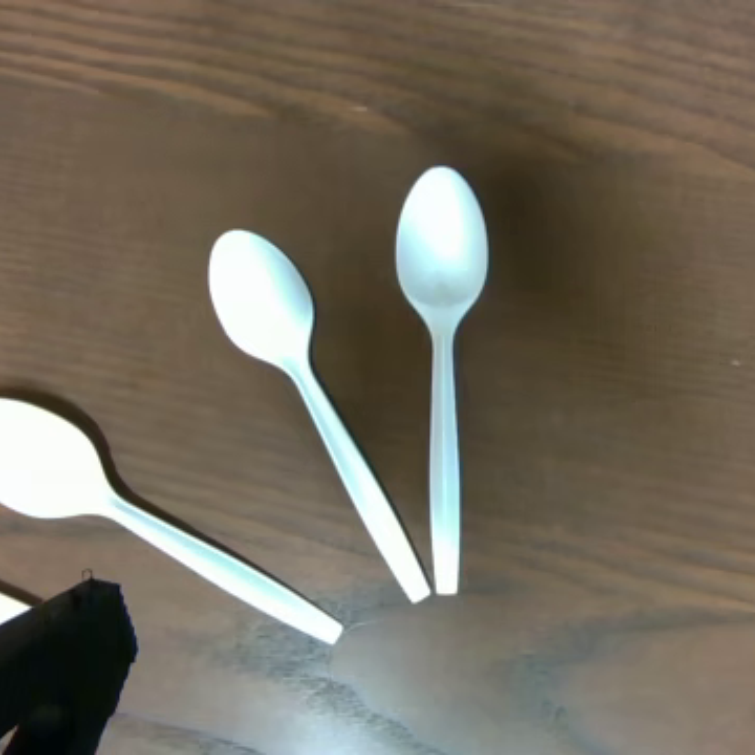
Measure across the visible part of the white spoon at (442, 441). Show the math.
Physical size ≈ 17.0 cm
Edges: (442, 168), (442, 592)
Apparent size = 592 − 168 = 424 px
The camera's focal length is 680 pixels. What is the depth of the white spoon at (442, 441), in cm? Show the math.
Distance from the camera = focal length × physical size ÷ apparent size = 680 × 17.0 ÷ 424 = 27.3 cm
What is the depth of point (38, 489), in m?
0.259
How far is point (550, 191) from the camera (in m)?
0.292
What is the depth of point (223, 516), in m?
0.263
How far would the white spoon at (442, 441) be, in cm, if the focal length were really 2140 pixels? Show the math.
Distance from the camera = focal length × physical size ÷ apparent size = 2140 × 17.0 ÷ 424 = 85.8 cm
